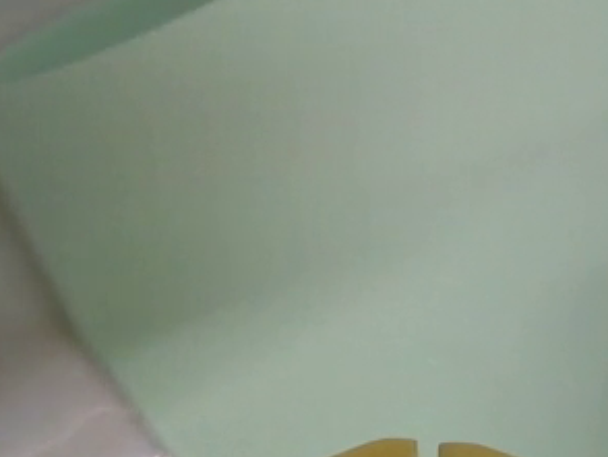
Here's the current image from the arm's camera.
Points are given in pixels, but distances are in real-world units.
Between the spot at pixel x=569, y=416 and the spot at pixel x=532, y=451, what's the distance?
Best guess: 13 millimetres.
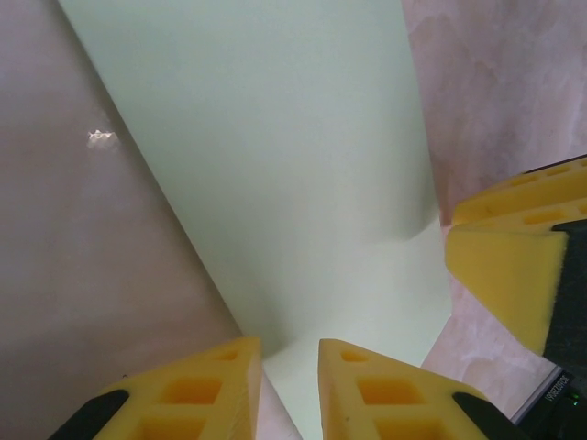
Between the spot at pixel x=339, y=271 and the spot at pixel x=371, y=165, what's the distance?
Best guess: 37 millimetres.
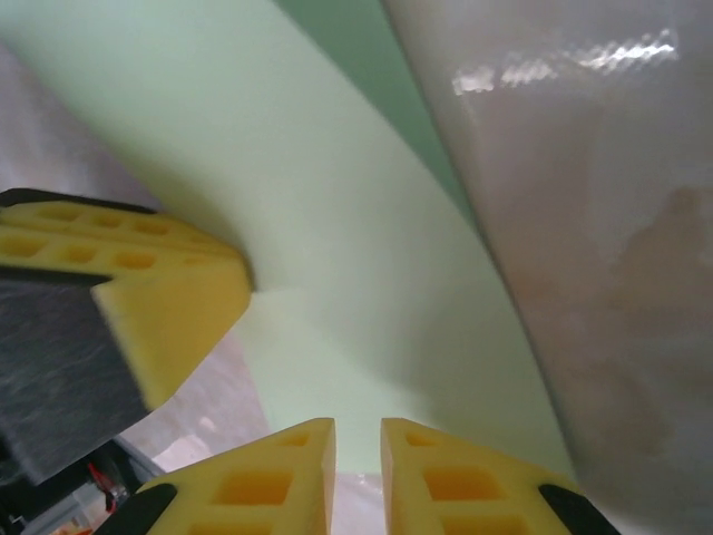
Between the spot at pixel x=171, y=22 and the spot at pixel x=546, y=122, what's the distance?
Best guess: 91 millimetres.
